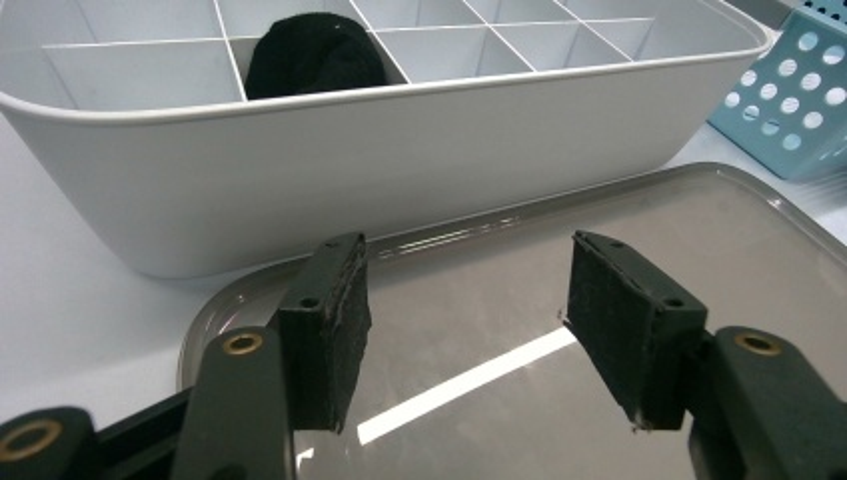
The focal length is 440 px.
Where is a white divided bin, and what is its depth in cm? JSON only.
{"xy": [548, 95], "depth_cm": 15.5}
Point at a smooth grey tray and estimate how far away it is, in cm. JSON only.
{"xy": [484, 405], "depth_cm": 14.9}
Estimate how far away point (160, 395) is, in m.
0.136
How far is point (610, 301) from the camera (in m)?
0.081
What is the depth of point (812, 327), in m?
0.194
